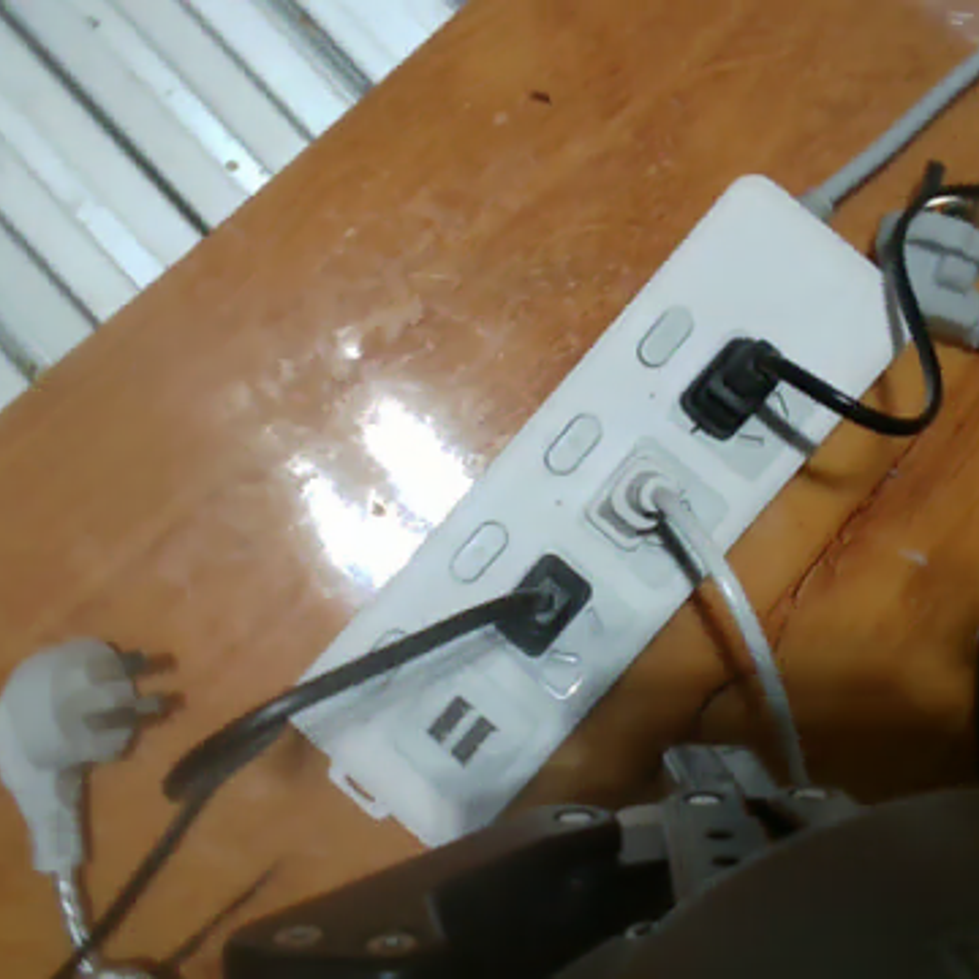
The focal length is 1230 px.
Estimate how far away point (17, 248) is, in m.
0.399
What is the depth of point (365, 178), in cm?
39.9
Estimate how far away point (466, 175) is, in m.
0.399
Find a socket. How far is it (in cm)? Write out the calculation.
Pixel: (439, 738)
Edges: (512, 444), (686, 596)
Apparent size = √((686 - 512)² + (596 - 444)²) = 231 px
Real size ≈ 6.8 cm
Depth = focal length × real size / apparent size = 1230 × 6.8 / 231 = 36.2 cm
